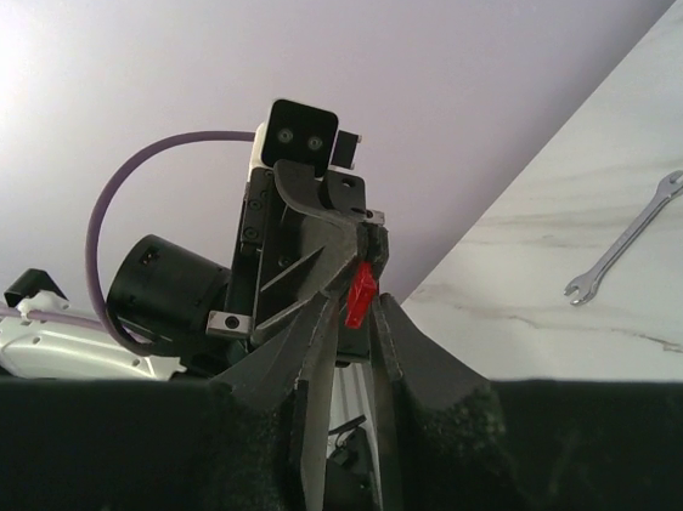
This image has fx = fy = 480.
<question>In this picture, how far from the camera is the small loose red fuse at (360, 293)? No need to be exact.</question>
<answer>0.14 m.</answer>
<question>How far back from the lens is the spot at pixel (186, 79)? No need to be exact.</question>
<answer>0.65 m.</answer>
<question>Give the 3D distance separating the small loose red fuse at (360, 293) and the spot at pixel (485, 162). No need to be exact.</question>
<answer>0.63 m.</answer>
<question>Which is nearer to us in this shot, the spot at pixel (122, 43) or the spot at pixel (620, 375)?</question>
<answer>The spot at pixel (620, 375).</answer>
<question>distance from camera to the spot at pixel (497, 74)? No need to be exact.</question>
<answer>0.66 m.</answer>
